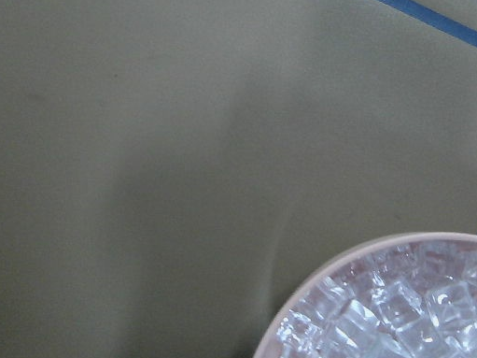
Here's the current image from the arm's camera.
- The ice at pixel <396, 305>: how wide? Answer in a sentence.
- The real width of the ice at pixel <396, 305> is roughly 1.1 inches.
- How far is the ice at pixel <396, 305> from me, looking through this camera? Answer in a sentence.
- The ice at pixel <396, 305> appears at a camera distance of 10.3 inches.
